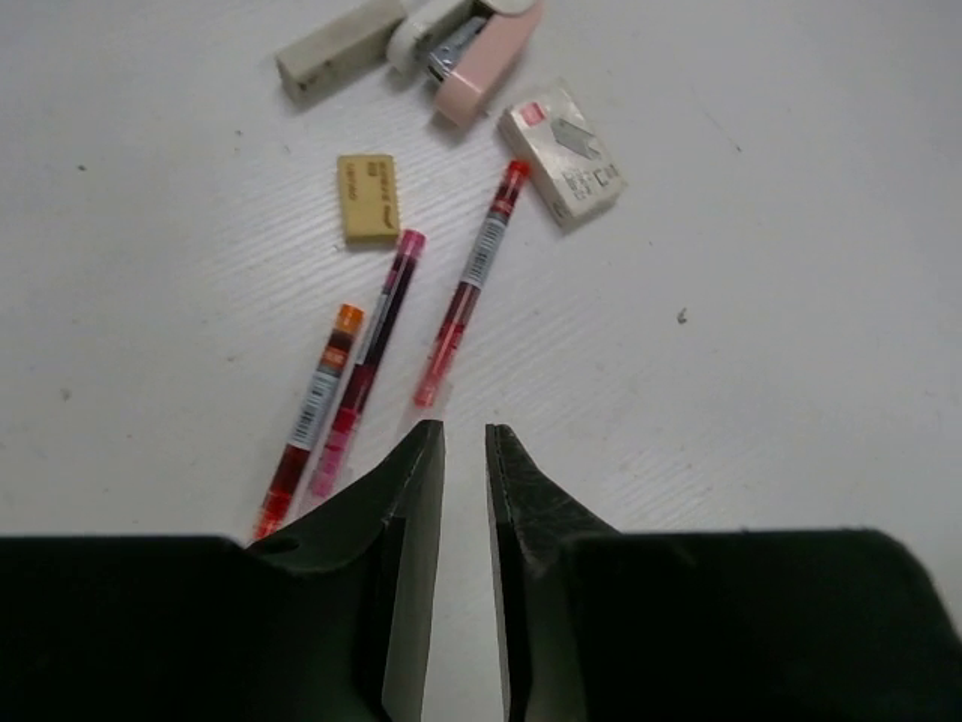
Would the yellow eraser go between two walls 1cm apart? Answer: No.
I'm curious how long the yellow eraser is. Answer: 3.4cm.
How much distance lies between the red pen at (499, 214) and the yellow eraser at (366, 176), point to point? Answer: 5.6cm.
